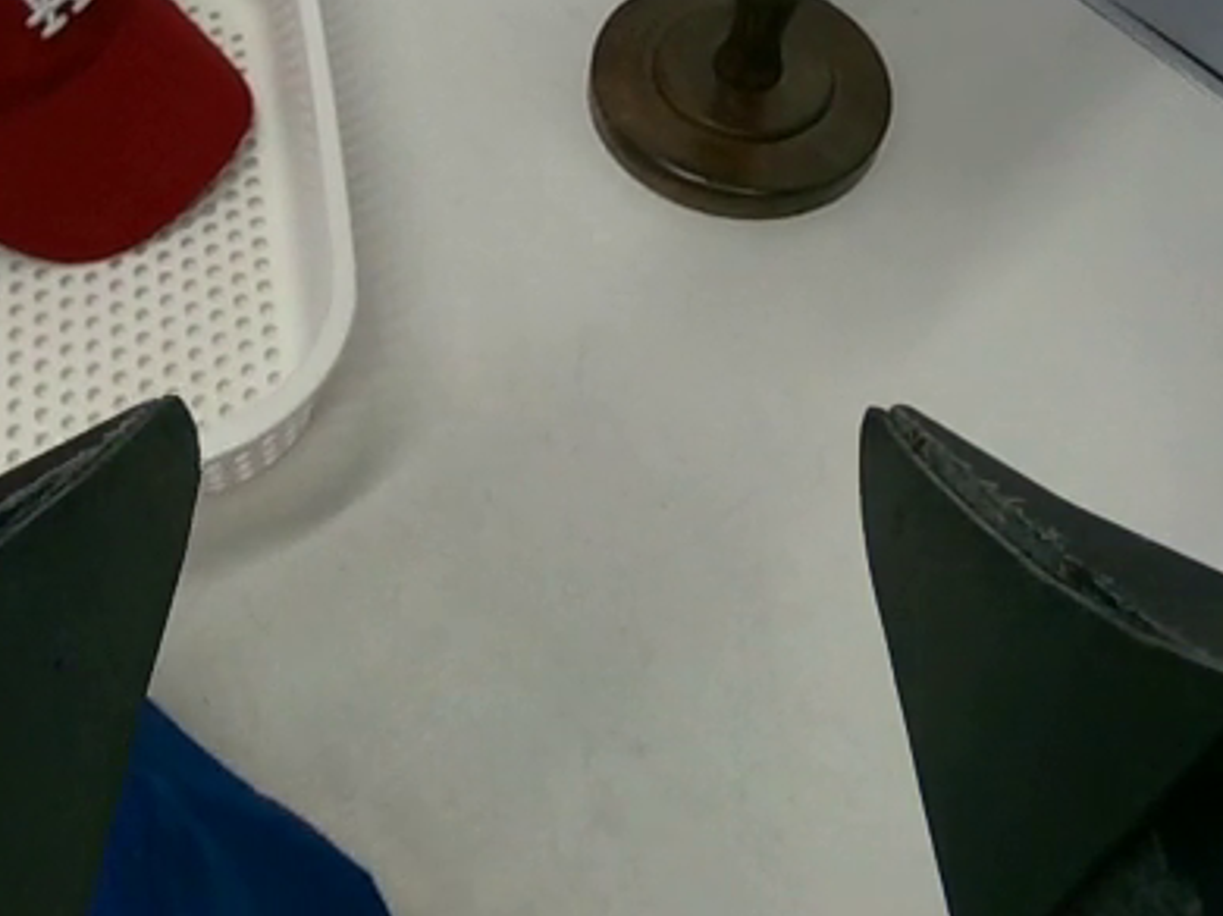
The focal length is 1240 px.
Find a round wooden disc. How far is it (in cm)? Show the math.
Location: (729, 152)
Endpoints: (594, 63), (884, 133)
Size in pixels = sqrt((884 - 594)**2 + (133 - 63)**2) = 298 px
Physical size ~ 14.9 cm
Distance = focal length * physical size / size in pixels = 1240 * 14.9 / 298 = 62.0 cm
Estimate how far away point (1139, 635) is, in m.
0.08
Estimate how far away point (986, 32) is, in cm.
68.8
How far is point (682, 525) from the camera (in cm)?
51.0
